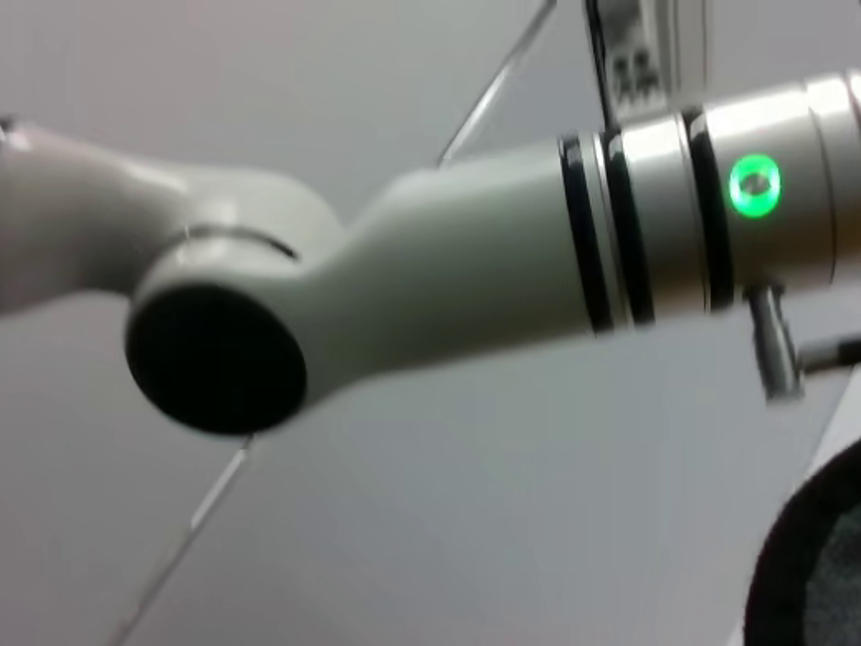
> Width across the green light, please.
around 1.4 centimetres
